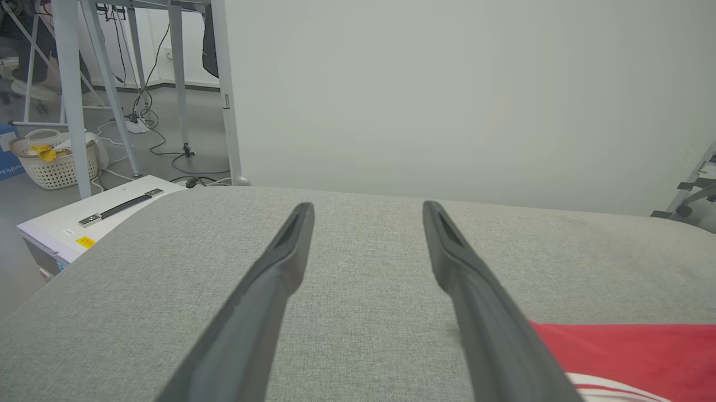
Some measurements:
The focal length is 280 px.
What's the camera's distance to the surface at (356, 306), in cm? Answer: 25 centimeters
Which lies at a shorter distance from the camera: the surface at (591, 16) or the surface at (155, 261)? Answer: the surface at (155, 261)
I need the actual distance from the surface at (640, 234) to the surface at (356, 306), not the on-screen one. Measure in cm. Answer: 49 centimeters
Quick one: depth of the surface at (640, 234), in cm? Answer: 42 centimeters
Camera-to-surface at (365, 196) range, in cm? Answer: 43 centimeters
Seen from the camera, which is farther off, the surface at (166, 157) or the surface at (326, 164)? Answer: the surface at (166, 157)
